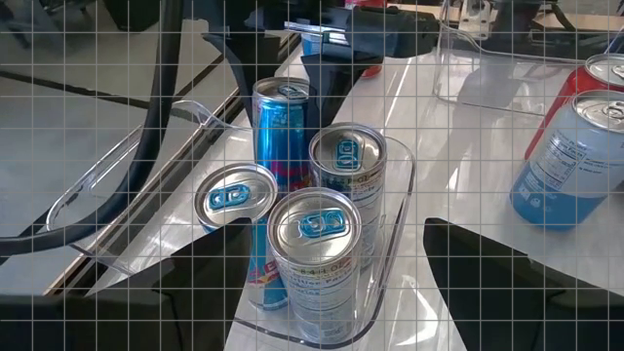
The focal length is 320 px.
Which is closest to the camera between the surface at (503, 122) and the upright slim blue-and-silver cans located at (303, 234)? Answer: The upright slim blue-and-silver cans located at (303, 234)
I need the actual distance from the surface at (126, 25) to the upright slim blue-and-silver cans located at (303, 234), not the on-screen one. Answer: 3.782 m
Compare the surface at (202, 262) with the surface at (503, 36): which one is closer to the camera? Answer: The surface at (202, 262)
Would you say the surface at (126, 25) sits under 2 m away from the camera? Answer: No
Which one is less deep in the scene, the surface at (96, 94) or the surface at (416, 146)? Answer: The surface at (416, 146)
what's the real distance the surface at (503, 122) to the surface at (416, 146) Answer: 0.129 m
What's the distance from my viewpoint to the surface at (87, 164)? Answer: 1.768 m
